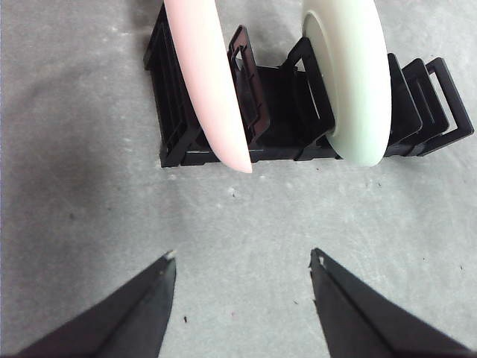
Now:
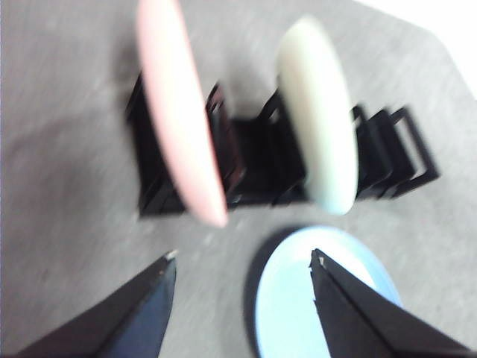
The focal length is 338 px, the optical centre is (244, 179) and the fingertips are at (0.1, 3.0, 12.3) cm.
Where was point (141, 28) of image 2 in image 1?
out of view
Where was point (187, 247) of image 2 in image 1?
[210, 196]
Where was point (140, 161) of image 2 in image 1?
[161, 108]
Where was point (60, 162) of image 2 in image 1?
[81, 108]
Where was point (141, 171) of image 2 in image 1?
[163, 118]
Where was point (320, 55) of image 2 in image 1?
out of view
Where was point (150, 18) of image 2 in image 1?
out of view
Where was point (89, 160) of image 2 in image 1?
[109, 107]
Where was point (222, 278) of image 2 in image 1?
[245, 228]
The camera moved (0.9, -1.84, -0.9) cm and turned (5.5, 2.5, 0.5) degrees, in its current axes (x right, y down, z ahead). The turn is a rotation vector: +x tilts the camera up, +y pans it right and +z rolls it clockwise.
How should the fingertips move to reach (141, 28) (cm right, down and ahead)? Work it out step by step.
In image 1: out of view, so can't triangulate
Estimated depth ≈ 22.3 cm
Right of the camera = (x − centre x) × depth / focal length = (141 − 244) × 22.3 / 338 = -6.8 cm
Down from the camera = (y − centre y) × depth / focal length = (28 − 179) × 22.3 / 338 = -10.0 cm
Offset = (right, down, depth) − fingertips = (-6.8, -10.0, 22.3) − (0.1, 3.0, 12.3) = (-6.9, -13.0, 10.0) cm
If I closed now, would that point be between the fingertips? no
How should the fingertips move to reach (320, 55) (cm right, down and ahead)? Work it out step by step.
In image 1: out of view, so can't triangulate
Estimated depth ≈ 27.7 cm
Right of the camera = (x − centre x) × depth / focal length = (320 − 244) × 27.7 / 338 = 6.2 cm
Down from the camera = (y − centre y) × depth / focal length = (55 − 179) × 27.7 / 338 = -10.2 cm
Offset = (right, down, depth) − fingertips = (6.2, -10.2, 27.7) − (0.1, 3.0, 12.3) = (6.1, -13.2, 15.4) cm
If I closed now, would that point be between the fingertips? no
